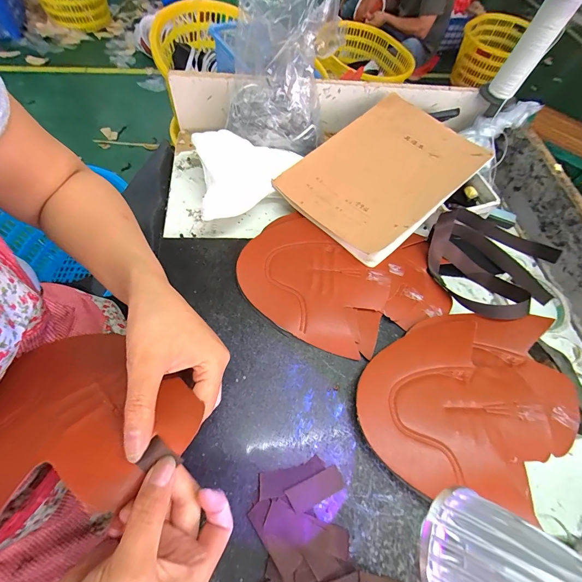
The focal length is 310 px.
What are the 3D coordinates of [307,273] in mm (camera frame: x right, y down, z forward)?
(19, -21, 368)

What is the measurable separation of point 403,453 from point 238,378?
16.9cm

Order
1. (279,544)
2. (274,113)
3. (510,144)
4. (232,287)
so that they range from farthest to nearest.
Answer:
1. (510,144)
2. (274,113)
3. (232,287)
4. (279,544)

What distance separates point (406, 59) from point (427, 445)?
90.34 inches

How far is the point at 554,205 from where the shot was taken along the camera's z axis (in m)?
0.43

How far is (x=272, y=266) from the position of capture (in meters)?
0.37

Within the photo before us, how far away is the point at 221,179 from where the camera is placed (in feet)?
1.63

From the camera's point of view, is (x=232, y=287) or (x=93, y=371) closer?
(x=93, y=371)

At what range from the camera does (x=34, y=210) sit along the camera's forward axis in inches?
11.67

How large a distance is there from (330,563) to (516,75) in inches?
26.91

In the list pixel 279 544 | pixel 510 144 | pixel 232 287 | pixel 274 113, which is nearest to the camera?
pixel 279 544

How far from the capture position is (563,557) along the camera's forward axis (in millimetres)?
105

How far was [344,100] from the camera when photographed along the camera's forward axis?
505 mm

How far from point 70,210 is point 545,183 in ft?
1.98

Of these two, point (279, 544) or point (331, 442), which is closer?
point (279, 544)

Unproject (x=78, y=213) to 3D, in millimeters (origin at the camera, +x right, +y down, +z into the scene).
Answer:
(-199, -73, 286)

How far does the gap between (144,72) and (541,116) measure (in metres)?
2.10

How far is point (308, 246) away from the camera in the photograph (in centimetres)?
38.5

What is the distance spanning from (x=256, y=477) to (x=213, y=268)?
226 millimetres

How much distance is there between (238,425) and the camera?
11.41 inches

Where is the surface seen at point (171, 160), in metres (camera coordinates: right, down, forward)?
(-0.189, -0.207, 0.486)

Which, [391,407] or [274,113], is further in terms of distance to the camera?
[274,113]

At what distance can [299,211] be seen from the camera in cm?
41.0
